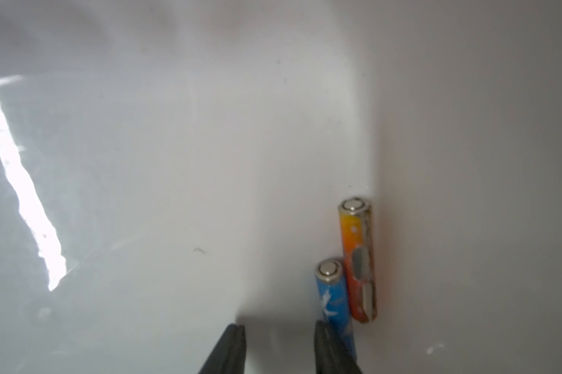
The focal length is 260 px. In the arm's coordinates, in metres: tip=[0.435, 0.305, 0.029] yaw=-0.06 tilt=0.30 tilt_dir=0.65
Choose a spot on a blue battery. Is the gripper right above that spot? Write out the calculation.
Blue battery: pixel (330, 270)
Spot straight below the gripper: (279, 326)
Offset right in the image ≈ 0.017 m
Offset up in the image ≈ 0.025 m
Image right, in the arm's axes = (cos(yaw), sin(yaw)) = (cos(-0.06), sin(-0.06)) = (0.998, -0.060)
Image up, in the arm's axes = (-sin(yaw), cos(yaw)) = (0.060, 0.998)
Move = offset right × image right + offset up × image up = 0.017 × (0.998, -0.060) + 0.025 × (0.060, 0.998) = (0.018, 0.024) m
Goal = tip + move = (0.435, 0.305) + (0.018, 0.024) = (0.453, 0.329) m
Length of the move = √(0.018² + 0.024²) = 0.030 m
Lined up (within 0.02 m)? 0.030 ≥ 0.02, so no
